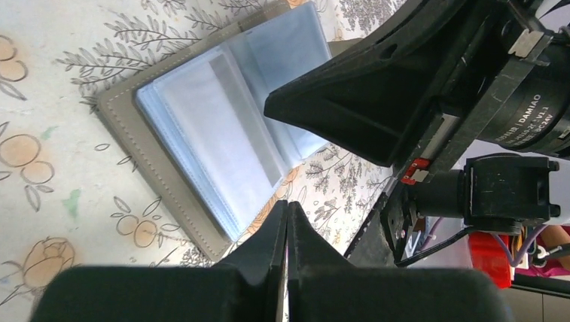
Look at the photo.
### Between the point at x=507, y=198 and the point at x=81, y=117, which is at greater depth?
point at x=507, y=198

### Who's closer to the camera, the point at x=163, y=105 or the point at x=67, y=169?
point at x=67, y=169

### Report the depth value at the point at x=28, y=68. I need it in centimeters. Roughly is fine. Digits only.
12

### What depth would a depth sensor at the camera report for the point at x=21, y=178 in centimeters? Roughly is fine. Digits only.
12

